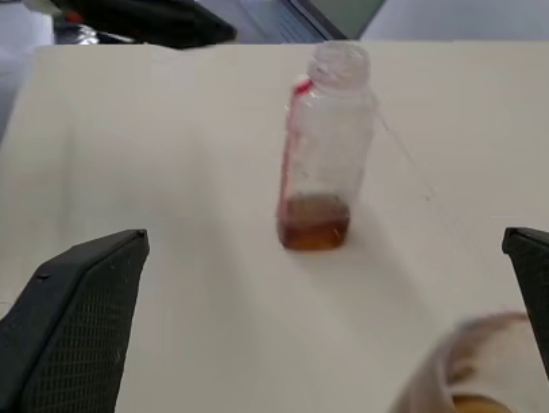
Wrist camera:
Operator: What is the true 3D distance from the surface at (x=20, y=239) to the surface at (x=27, y=170)?
a) 2cm
b) 5cm
c) 4cm
d) 8cm
Robot: d
Operator: Determine whether the surface at (x=372, y=270) is positioned at a distance of less than 20cm from the camera.
a) No
b) Yes
Robot: a
Operator: Between the surface at (x=3, y=350) and the surface at (x=372, y=270), how far is it?
a) 285cm
b) 71cm
c) 142cm
d) 36cm
Robot: d
